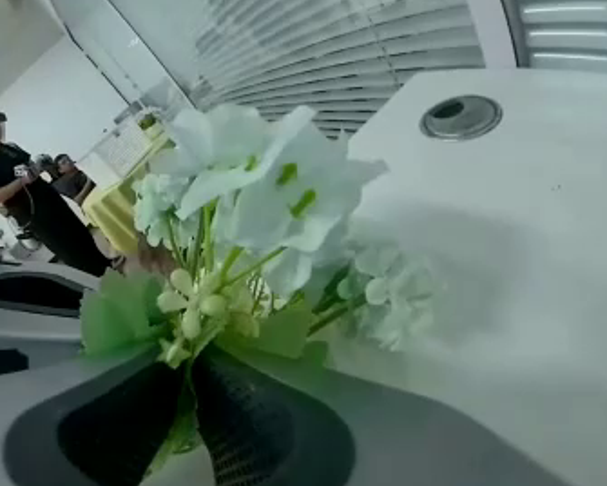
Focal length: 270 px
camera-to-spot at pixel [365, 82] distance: 0.403 meters.
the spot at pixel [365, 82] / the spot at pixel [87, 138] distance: 4.098 meters.
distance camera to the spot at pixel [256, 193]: 0.094 meters.
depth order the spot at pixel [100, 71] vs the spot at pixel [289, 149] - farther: The spot at pixel [100, 71].
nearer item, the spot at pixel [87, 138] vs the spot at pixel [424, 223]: The spot at pixel [424, 223].
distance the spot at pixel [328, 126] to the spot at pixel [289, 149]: 0.511 meters.
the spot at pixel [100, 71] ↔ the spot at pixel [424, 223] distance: 4.263 meters.
